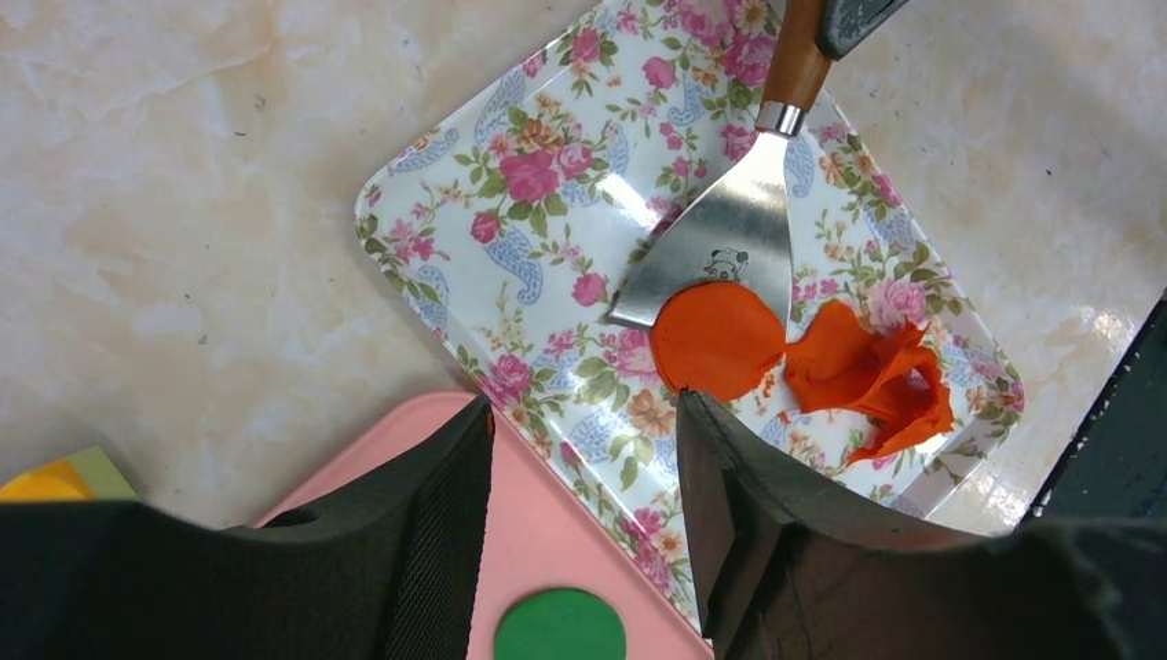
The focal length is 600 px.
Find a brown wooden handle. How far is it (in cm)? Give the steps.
Position in the image: (800, 65)
Edges: (776, 46), (832, 61)
Size in the image = sqrt((832 - 776)^2 + (61 - 46)^2) = 58 px
Real size: about 2.3 cm
Distance from the camera = focal length * real size / size in the image = 600 * 2.3 / 58 = 23.8 cm
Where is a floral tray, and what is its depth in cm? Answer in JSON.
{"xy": [512, 213], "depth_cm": 26.7}
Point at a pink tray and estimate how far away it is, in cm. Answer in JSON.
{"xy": [548, 549], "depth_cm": 27.7}
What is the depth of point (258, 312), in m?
0.249
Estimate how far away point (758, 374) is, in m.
0.285
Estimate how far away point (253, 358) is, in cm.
24.9
